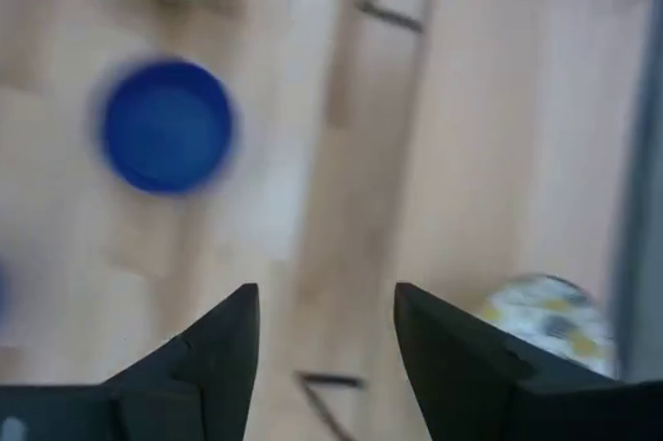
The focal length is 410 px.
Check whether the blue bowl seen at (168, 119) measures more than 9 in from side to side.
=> No.
